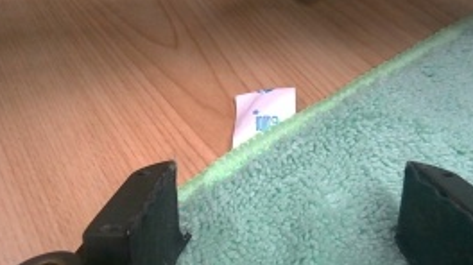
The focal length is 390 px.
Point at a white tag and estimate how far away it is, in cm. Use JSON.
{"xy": [266, 106], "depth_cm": 13.2}
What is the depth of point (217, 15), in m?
0.157
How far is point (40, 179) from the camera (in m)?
0.118
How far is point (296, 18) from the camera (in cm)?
15.5
